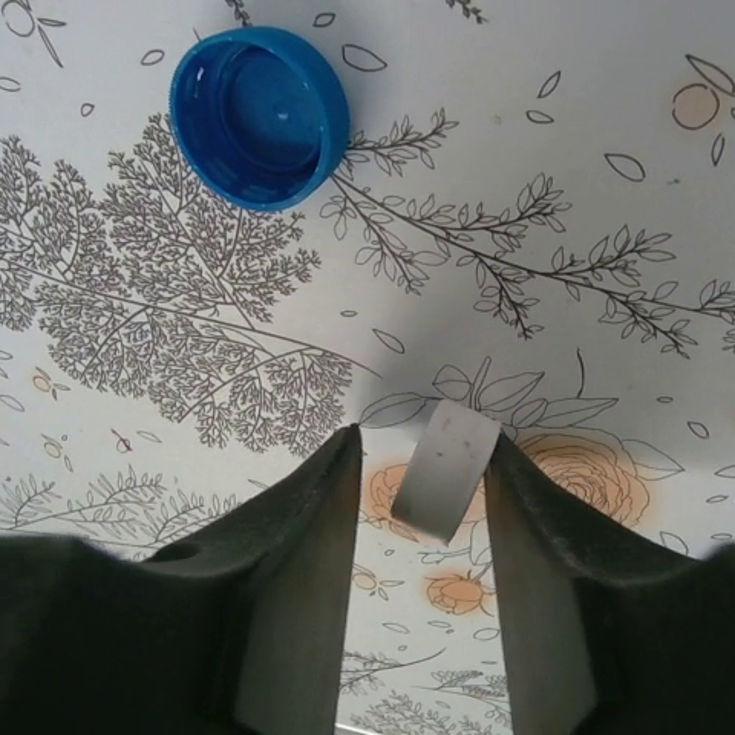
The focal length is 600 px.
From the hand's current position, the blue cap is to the left.
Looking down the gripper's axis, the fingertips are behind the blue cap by 3.1 cm.
